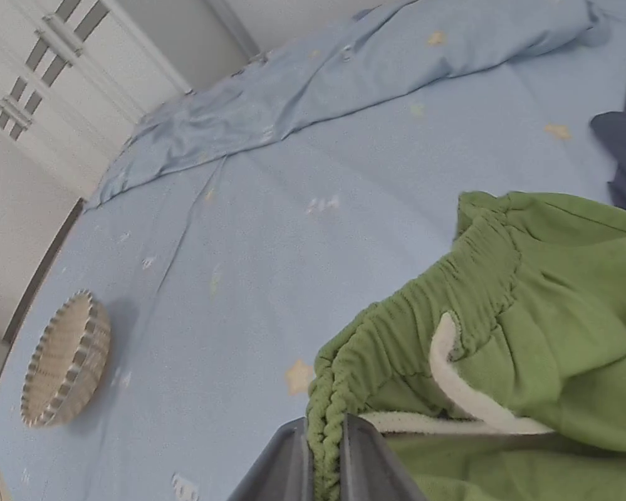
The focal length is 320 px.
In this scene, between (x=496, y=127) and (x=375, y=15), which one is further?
(x=375, y=15)

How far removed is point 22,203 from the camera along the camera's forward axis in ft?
6.87

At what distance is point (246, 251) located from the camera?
485 mm

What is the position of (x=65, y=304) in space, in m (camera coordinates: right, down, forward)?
(-0.527, 0.112, 0.584)

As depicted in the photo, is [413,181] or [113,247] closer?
[413,181]

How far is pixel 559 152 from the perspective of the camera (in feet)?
1.02

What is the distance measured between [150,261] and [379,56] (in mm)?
597

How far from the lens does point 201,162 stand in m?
0.77

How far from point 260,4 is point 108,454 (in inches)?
68.73

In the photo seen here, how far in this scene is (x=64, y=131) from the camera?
154.2cm

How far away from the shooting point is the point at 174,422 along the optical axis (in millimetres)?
371

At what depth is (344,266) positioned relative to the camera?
1.250 ft

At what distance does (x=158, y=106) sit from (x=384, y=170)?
126.8 centimetres

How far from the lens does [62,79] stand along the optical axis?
1226mm

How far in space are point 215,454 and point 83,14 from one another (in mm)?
1542

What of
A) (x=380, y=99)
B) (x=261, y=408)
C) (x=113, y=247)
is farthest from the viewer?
(x=113, y=247)

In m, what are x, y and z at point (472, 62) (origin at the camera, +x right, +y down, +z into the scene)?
(0.260, -0.308, 0.454)

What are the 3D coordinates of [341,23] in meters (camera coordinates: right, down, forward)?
(0.069, -0.549, 0.690)

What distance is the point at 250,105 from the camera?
0.68m

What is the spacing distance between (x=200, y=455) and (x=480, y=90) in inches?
24.77

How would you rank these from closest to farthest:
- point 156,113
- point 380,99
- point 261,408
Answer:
point 261,408
point 380,99
point 156,113

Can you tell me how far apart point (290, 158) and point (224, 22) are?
1.35 m

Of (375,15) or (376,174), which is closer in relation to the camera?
(376,174)
